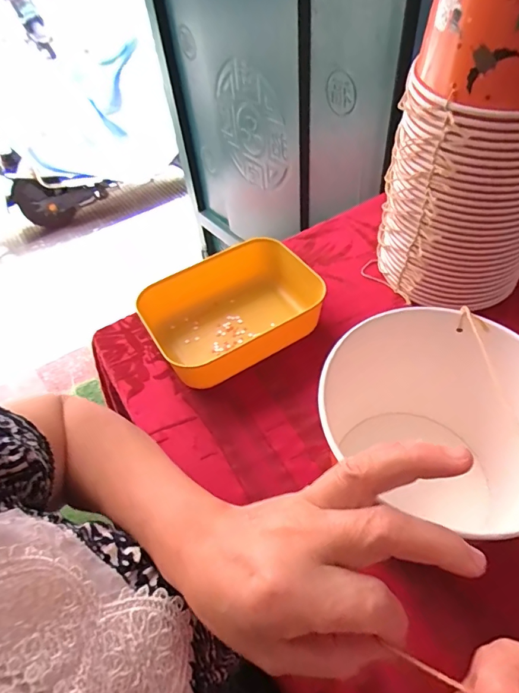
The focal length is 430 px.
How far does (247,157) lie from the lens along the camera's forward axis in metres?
1.019

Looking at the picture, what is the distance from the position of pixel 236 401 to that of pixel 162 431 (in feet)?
0.263

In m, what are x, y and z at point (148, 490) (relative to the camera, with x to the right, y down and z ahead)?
(-0.075, 0.096, 0.287)

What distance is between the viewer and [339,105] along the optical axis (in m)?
0.717

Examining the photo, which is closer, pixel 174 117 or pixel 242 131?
pixel 242 131

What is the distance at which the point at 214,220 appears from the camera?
4.746 feet

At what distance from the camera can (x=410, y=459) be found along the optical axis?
19.1 centimetres

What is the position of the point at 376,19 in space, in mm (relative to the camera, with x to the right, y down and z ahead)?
(163, -457, 597)

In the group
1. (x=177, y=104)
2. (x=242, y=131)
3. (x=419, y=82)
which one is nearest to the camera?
(x=419, y=82)

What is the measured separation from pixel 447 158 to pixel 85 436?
38.8 cm

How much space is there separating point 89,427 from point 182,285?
22.3cm

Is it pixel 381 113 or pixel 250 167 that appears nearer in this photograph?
pixel 381 113

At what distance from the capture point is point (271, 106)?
86.2 cm

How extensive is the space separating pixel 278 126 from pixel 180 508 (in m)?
0.822

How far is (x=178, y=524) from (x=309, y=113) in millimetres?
748

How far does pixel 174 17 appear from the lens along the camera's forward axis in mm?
1005

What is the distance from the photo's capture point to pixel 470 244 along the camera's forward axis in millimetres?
453

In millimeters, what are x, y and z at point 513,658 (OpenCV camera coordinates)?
(99, 122, 166)

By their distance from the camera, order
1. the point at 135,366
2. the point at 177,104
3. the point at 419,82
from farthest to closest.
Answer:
the point at 177,104, the point at 135,366, the point at 419,82

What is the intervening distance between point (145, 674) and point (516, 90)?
17.95 inches

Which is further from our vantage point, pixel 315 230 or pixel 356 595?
pixel 315 230

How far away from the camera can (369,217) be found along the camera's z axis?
63.3cm

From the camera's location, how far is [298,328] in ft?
1.516
